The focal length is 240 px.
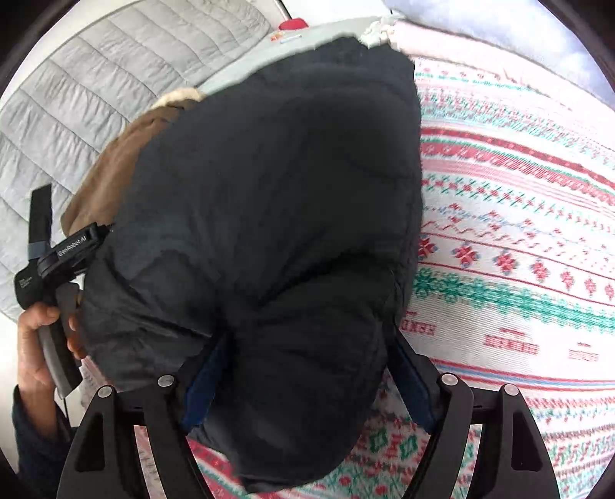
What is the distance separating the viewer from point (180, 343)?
0.12 metres

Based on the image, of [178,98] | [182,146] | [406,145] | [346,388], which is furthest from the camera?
[178,98]

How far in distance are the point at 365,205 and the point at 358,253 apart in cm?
2.2

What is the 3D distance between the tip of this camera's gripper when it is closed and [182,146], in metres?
0.15

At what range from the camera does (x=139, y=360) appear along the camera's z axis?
0.12 meters

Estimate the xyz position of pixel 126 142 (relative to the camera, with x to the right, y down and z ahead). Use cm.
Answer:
(-38.1, -26.8, 33.1)

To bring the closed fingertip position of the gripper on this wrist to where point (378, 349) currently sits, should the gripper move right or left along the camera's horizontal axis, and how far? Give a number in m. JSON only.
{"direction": "right", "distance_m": 0.027}

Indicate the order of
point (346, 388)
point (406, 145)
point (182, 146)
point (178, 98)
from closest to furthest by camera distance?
point (346, 388)
point (406, 145)
point (182, 146)
point (178, 98)

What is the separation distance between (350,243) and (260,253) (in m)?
0.04

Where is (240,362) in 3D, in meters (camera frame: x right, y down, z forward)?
(-0.031, 0.041, 0.098)

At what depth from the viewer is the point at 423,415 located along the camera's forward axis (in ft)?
0.21

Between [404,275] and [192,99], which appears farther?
[192,99]

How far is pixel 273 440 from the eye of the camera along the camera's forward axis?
0.254 ft

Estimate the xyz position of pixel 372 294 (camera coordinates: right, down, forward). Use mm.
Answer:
(25, 10, 94)

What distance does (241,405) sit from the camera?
0.09m

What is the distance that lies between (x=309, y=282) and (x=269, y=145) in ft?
0.25

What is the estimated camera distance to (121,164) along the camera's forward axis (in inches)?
12.32

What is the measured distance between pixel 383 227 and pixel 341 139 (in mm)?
51

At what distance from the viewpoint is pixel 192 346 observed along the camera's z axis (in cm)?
12.0

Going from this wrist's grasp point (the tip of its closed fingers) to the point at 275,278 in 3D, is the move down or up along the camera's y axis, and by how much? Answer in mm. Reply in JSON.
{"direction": "up", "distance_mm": 33}

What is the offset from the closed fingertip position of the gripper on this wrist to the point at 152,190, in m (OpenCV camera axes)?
(-0.110, -0.092, 0.003)

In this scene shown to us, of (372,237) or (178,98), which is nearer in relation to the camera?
(372,237)

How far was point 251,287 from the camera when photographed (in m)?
0.11

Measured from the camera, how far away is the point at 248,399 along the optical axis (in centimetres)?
8.7

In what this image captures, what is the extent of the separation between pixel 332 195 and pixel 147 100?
0.84 meters

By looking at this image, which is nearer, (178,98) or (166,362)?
(166,362)

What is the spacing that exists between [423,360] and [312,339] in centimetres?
4.5
